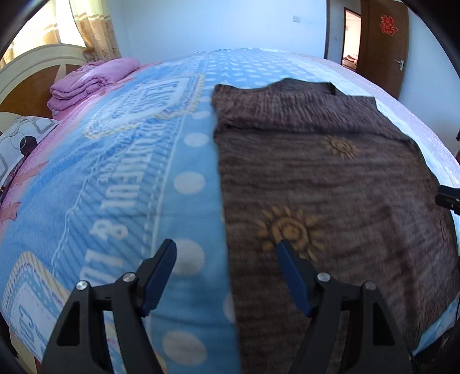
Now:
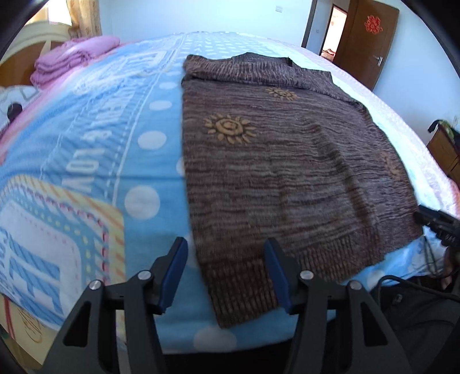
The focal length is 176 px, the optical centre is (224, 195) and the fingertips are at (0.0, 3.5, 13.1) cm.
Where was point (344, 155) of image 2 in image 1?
[409, 242]
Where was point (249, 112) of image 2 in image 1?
[311, 196]
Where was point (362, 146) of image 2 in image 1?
[422, 216]
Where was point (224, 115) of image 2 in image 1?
[281, 208]
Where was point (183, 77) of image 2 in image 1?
[216, 126]
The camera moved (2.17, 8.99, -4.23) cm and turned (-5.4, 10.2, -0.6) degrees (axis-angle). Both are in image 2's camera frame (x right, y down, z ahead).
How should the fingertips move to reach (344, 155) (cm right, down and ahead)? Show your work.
Match in image 1: (409, 242)
Lens distortion: too large to triangulate
Estimated depth ≈ 16.9 cm
Right of the camera ≈ 14.1 cm
Down from the camera ≈ -4.8 cm
Offset = (right, down, depth) - fingertips = (14.1, -4.8, 16.9) - (0.0, 3.5, 13.1) = (14.1, -8.3, 3.8) cm
Would the fingertips close on that exact spot? no
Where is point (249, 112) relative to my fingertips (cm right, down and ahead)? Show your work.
Match in image 1: (311, 196)
Lens distortion: too large to triangulate
Estimated depth ≈ 19.9 cm
Right of the camera ≈ 3.0 cm
Down from the camera ≈ -10.3 cm
Offset = (right, down, depth) - fingertips = (3.0, -10.3, 19.9) - (0.0, 3.5, 13.1) = (3.0, -13.8, 6.8) cm
Would the fingertips close on that exact spot? no
